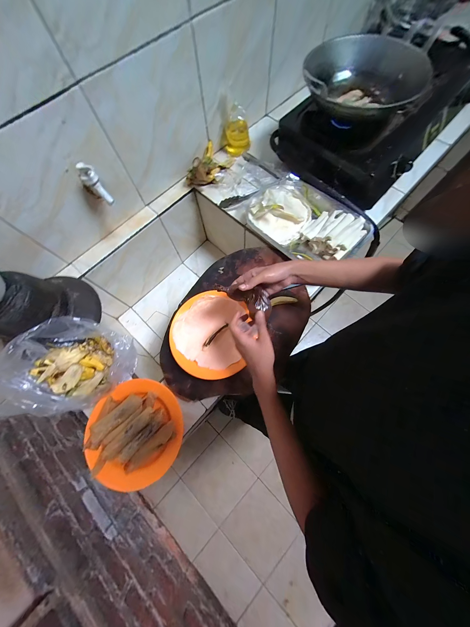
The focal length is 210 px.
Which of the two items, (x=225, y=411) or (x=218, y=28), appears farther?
(x=225, y=411)

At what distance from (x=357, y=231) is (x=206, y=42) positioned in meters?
0.614

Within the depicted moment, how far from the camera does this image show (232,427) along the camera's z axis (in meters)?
1.151

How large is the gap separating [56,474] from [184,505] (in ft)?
2.003

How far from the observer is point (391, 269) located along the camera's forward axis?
373 millimetres

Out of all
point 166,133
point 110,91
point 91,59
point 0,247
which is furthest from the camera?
point 166,133

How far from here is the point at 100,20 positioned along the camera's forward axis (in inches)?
14.75

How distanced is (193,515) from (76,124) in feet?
5.090

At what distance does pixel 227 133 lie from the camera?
27.26 inches

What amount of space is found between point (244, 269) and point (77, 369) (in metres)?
0.458

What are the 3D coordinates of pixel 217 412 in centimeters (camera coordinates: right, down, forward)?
(-9.8, 55.6, 116.4)

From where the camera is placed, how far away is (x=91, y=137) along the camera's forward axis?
18.55 inches

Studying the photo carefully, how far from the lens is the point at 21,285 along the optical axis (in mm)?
444

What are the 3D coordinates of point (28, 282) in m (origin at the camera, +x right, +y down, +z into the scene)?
(-0.461, -0.069, 0.460)

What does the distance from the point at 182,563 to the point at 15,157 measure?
157.8 cm

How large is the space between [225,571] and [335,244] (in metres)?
1.492

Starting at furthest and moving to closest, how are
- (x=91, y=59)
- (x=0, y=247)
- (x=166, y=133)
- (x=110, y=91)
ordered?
1. (x=166, y=133)
2. (x=0, y=247)
3. (x=110, y=91)
4. (x=91, y=59)

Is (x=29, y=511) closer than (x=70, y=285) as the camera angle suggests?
No

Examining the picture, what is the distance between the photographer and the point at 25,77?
36.0 cm

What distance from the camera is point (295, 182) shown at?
62.5 cm

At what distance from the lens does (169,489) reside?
107.2 cm

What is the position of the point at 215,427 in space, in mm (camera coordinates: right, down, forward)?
(-108, 644, 1160)

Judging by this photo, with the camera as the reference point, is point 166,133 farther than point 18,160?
Yes
